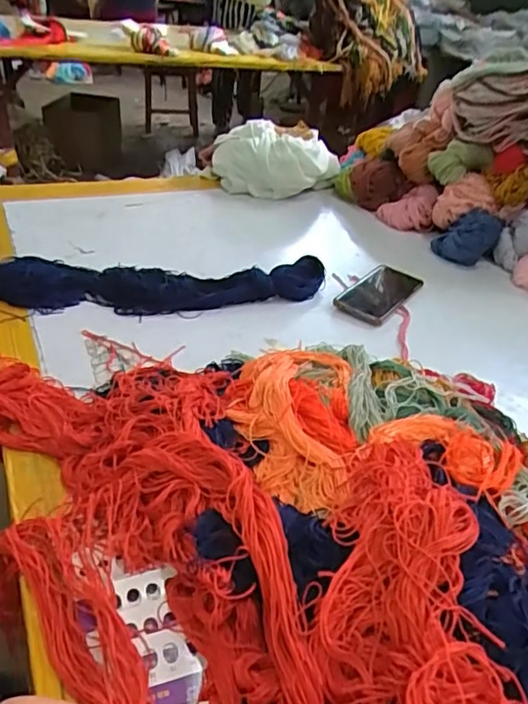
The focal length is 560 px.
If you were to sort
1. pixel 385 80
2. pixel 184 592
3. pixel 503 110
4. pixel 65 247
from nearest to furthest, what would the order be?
pixel 184 592 → pixel 65 247 → pixel 503 110 → pixel 385 80

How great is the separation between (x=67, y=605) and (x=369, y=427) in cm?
27.1

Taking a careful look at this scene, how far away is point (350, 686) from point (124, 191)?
3.128 feet

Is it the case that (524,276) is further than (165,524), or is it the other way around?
(524,276)

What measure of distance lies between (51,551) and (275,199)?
855 mm

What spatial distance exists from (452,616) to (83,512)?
0.277 metres

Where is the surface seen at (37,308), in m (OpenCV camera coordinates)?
(-0.284, -0.054, 0.702)

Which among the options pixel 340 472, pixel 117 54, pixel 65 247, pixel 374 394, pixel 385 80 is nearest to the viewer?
pixel 340 472

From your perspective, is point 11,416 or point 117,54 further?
point 117,54

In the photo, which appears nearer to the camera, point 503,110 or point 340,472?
point 340,472

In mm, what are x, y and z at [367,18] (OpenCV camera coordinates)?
(463, -1484, 2496)

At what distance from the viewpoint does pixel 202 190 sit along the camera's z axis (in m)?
1.102

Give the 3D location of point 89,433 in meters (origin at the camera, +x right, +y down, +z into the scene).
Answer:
(-0.159, 0.074, 0.512)

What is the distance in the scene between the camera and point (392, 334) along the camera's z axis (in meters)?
0.741

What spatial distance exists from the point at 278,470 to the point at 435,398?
0.541 ft

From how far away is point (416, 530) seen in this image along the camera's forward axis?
1.176 ft

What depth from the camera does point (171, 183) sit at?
110.9 cm

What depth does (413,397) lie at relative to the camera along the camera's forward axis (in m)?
0.507

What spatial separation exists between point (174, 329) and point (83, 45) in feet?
6.165

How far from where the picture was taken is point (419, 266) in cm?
91.2

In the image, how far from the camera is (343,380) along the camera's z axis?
1.679 feet

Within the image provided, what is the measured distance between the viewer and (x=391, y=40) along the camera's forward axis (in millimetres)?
2536

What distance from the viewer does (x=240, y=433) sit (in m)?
0.487
